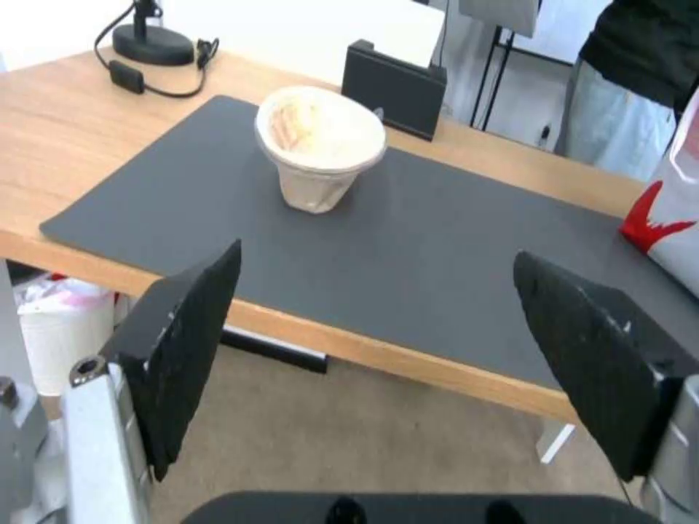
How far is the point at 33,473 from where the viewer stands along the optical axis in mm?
71

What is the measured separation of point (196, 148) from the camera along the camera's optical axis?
0.46 metres

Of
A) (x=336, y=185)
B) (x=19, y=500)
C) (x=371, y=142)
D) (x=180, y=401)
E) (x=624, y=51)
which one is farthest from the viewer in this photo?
(x=624, y=51)

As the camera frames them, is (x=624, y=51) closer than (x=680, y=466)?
No

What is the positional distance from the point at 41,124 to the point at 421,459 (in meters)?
1.12

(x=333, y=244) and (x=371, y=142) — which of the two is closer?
(x=333, y=244)

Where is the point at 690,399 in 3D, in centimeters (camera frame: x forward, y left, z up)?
(6.9, -6.8, -1.9)

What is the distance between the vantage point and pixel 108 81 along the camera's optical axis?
21.67 inches

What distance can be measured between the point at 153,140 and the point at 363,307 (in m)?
0.33

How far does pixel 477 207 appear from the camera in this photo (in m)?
0.54

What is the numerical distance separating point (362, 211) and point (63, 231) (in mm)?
304

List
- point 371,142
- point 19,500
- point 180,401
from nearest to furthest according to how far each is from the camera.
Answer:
point 19,500, point 180,401, point 371,142

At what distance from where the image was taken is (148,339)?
0.08 metres

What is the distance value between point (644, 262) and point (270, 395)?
1.04 meters

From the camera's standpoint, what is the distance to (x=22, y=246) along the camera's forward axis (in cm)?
29.9

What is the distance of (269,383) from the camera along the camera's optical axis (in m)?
1.24

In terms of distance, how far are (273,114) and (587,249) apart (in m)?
0.47

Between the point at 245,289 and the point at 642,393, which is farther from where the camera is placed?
the point at 245,289

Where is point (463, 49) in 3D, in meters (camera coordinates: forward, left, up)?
(2.863, -0.951, 1.337)

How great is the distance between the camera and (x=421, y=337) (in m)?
0.33

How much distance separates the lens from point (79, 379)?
0.07m

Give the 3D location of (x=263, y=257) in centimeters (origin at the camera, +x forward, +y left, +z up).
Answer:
(34.9, 8.1, 0.8)

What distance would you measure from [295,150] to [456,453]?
103.9cm
